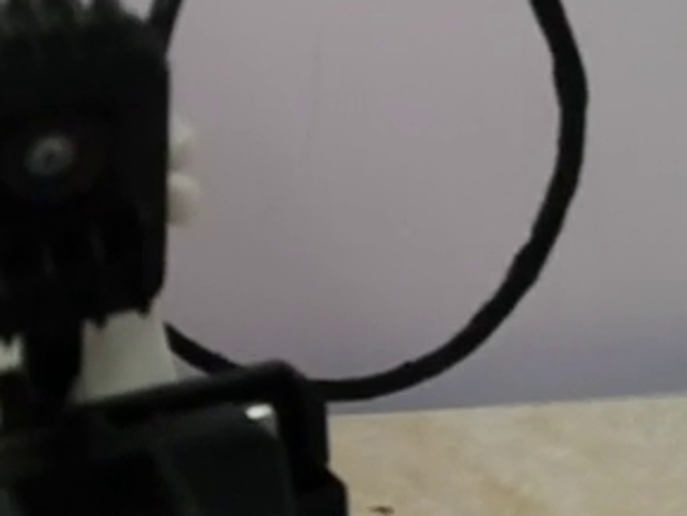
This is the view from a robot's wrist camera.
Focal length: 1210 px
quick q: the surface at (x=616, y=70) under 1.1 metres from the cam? Yes
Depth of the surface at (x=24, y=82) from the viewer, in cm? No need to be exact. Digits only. 15
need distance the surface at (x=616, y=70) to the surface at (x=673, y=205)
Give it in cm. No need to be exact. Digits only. 11
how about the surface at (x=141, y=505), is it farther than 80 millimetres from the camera Yes
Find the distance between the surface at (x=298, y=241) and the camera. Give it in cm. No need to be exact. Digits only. 74
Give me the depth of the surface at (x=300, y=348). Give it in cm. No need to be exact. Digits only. 78
